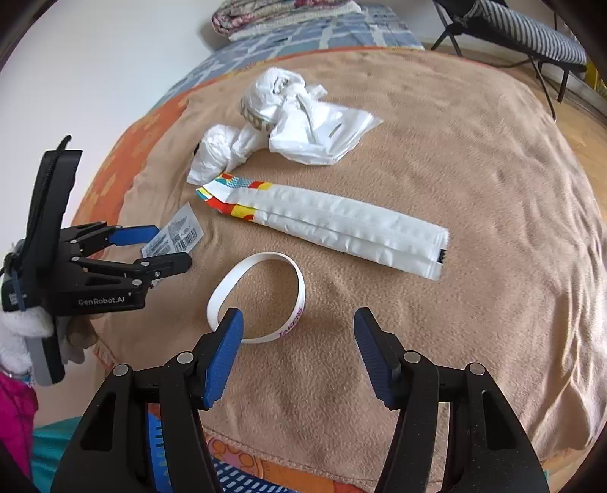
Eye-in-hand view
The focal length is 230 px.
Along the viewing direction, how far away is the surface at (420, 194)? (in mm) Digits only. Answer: 151
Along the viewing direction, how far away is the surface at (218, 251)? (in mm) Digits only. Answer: 182
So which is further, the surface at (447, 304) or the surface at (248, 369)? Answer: surface at (248, 369)
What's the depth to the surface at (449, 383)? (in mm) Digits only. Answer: 61
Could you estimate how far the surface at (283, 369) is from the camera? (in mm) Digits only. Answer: 132
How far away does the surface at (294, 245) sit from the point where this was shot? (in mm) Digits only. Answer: 164
